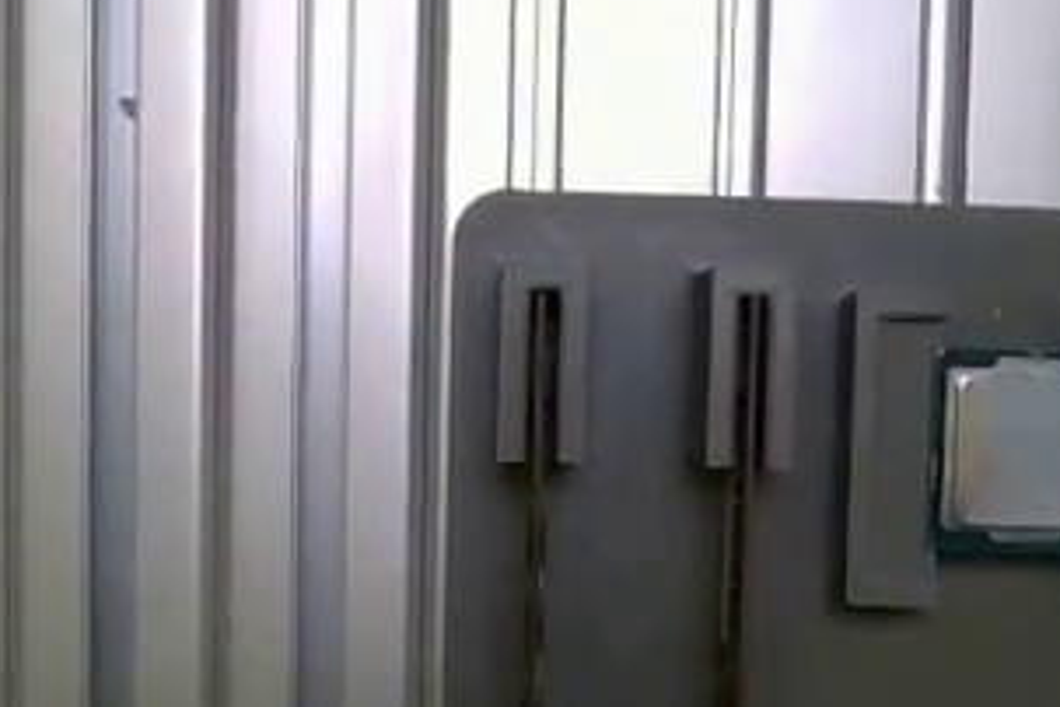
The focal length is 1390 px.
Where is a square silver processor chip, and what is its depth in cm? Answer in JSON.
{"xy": [1030, 421], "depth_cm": 25.0}
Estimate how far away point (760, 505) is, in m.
0.259
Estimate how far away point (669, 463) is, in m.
0.259
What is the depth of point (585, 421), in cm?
25.8
